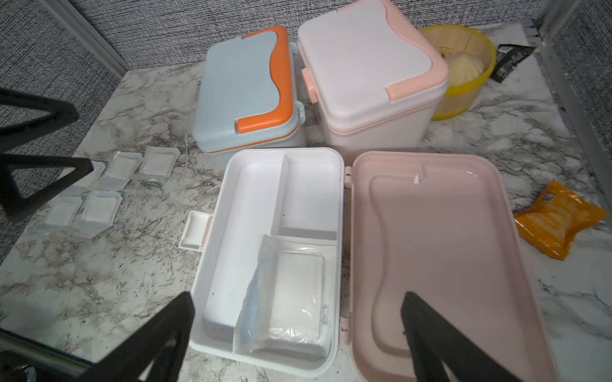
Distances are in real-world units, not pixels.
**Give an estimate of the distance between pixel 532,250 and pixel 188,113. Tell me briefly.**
Estimated: 74.0 cm.

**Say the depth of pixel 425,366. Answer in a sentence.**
I'd say 8.3 cm.

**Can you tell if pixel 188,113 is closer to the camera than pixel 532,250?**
no

